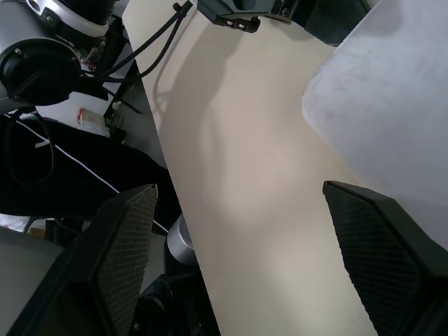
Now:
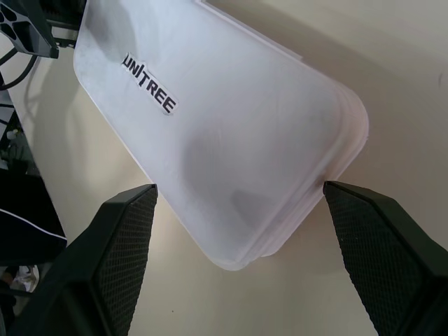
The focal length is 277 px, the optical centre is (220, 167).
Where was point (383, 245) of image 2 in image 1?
on the gripper
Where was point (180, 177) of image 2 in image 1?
hidden
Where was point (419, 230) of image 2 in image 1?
on the gripper
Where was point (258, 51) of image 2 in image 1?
out of view
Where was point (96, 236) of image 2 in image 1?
on the gripper
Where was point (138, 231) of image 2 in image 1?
on the gripper
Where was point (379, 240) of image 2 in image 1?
on the gripper
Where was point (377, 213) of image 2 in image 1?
on the gripper
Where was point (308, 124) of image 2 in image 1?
out of view
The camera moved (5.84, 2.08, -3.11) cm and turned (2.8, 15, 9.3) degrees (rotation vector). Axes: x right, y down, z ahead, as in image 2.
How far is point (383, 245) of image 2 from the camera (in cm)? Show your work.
In image 1: it moves with the camera, so can't triangulate
Estimated depth ≈ 6.7 cm
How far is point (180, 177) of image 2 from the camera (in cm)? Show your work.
In image 1: hidden, so can't triangulate
Estimated depth ≈ 12.4 cm
